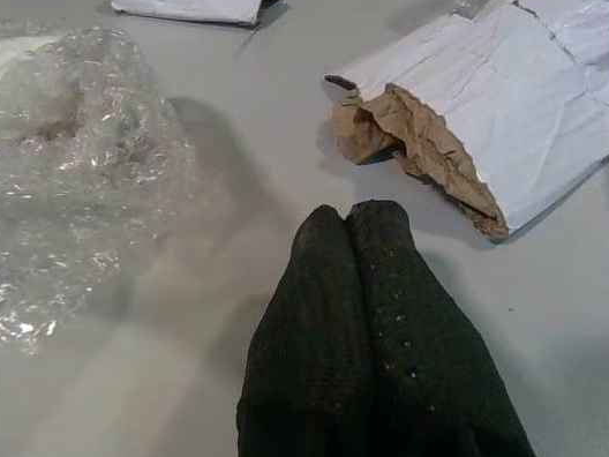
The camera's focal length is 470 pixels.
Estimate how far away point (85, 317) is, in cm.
12.1
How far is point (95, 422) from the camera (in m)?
0.10
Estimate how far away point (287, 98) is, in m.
0.19
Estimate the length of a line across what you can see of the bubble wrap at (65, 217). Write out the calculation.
Actual size ≈ 8.3 cm
Edge pixels: (65, 32), (65, 321)
Size in the image = 321 - 32 = 289 px
